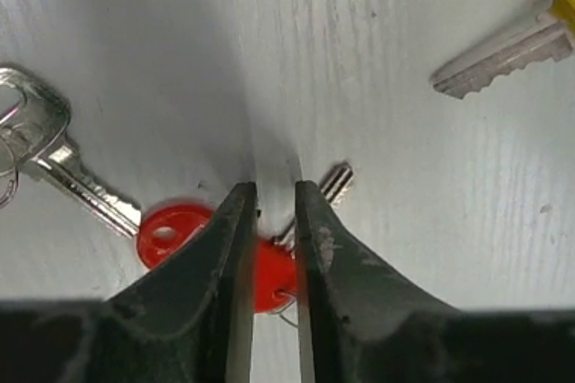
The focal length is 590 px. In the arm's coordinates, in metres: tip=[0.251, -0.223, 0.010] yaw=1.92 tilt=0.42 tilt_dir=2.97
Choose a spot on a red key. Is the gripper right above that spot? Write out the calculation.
Red key: at (170, 226)
Spot straight below the gripper: (271, 188)
Offset right in the image ≈ -0.027 m
Offset up in the image ≈ -0.006 m
Image right, in the arm's axes = (cos(yaw), sin(yaw)) = (cos(1.92), sin(1.92)) = (-0.342, 0.940)
Image up, in the arm's axes = (-sin(yaw), cos(yaw)) = (-0.940, -0.342)
Move = offset right * image right + offset up * image up = -0.027 * (-0.342, 0.940) + (-0.006) * (-0.940, -0.342) = (0.015, -0.023) m
Goal = tip + move = (0.251, -0.223) + (0.015, -0.023) = (0.266, -0.246) m
Distance to move = sqrt(0.015^2 + (-0.023)^2) = 0.027 m
Lined up (within 0.02 m)? 0.027 >= 0.02, so no
